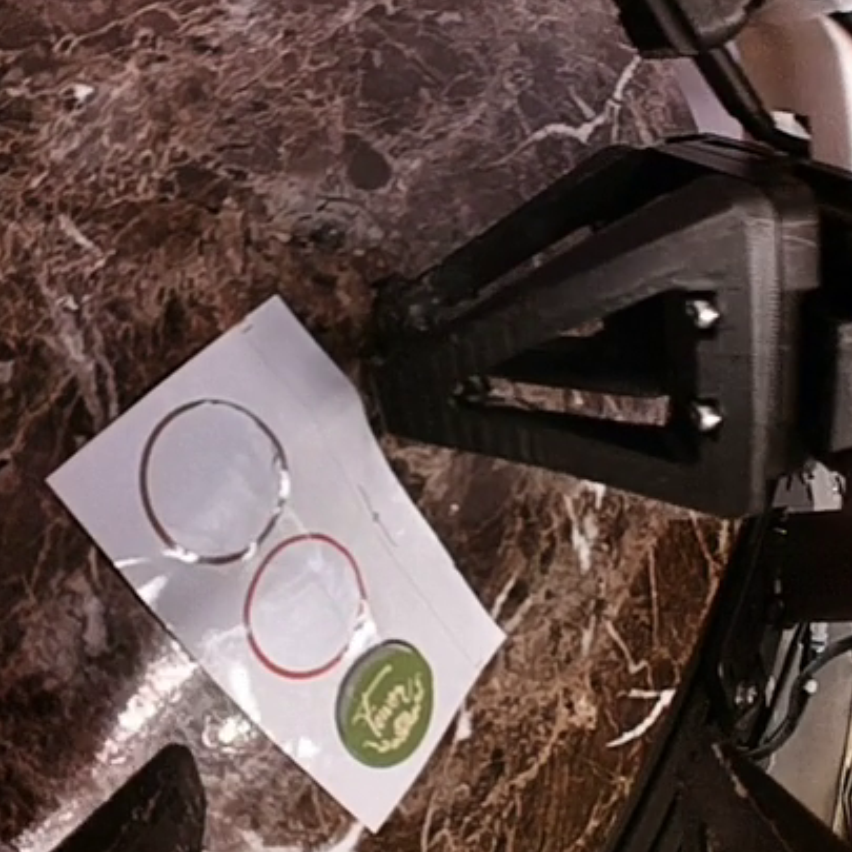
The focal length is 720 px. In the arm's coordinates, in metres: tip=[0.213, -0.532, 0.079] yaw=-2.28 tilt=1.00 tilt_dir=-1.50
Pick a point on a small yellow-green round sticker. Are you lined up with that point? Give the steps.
Small yellow-green round sticker: pixel (388, 684)
Where the gripper would land, going straight down: (219, 712)
Error right in the picture ≈ 0.047 m
Error up in the picture ≈ 0.001 m
Picture right, in the arm's axes = (cos(yaw), sin(yaw)) = (cos(-2.28), sin(-2.28)) = (-0.651, -0.759)
Picture up, in the arm's axes = (-sin(yaw), cos(yaw)) = (0.759, -0.651)
Move = error right * picture right + error up * picture up = 0.047 * (-0.651, -0.759) + 0.001 * (0.759, -0.651) = (-0.030, -0.036) m
Goal = tip + move = (0.213, -0.532) + (-0.030, -0.036) = (0.183, -0.568) m
Distance to move = sqrt((-0.030)^2 + (-0.036)^2) = 0.047 m
Lined up (within 0.02 m)? 0.047 >= 0.02, so no
